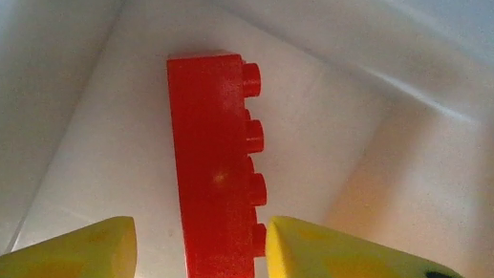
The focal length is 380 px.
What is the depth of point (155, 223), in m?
0.14
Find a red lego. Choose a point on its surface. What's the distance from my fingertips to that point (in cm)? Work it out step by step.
Where the fingertips would meet: at (200, 234), depth ≈ 9.3 cm
Red lego: at (216, 135), depth ≈ 10.1 cm
Forward = object depth - fingertip depth = 10.1 - 9.3 = 0.8 cm
Right of the fingertips ≈ 0.4 cm
Down from the fingertips ≈ -2.4 cm
Distance = √(forward² + right² + down²) = √(0.8² + 0.4² + (-2.4)²) = 2.6 cm
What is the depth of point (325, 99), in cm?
13.0
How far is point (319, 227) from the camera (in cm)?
8.1
